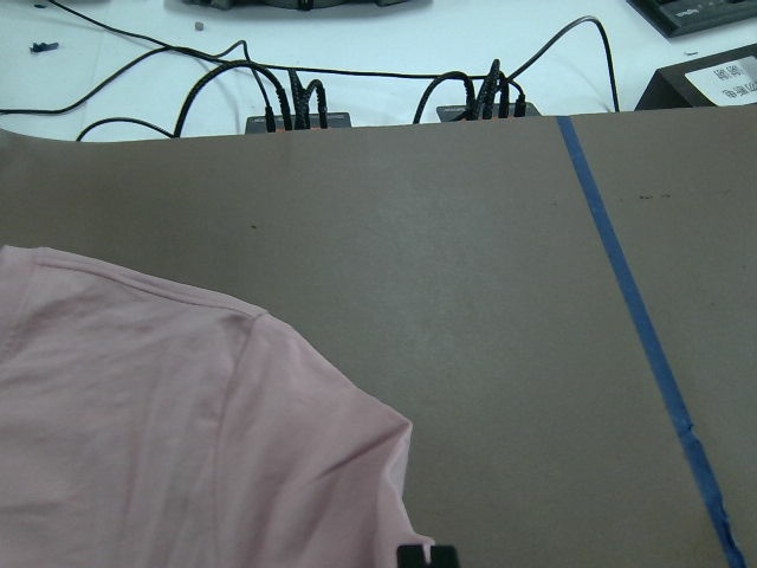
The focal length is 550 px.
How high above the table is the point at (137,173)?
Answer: 0.0 centimeters
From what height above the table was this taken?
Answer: 26.8 centimeters
